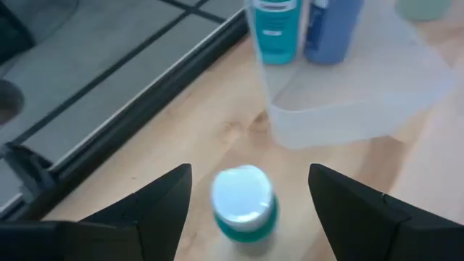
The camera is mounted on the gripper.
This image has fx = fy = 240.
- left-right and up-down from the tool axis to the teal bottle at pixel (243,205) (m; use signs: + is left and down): (0.004, 0.026)
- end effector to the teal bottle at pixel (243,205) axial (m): 0.011
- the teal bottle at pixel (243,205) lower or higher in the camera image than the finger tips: lower
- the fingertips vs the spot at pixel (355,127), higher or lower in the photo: lower
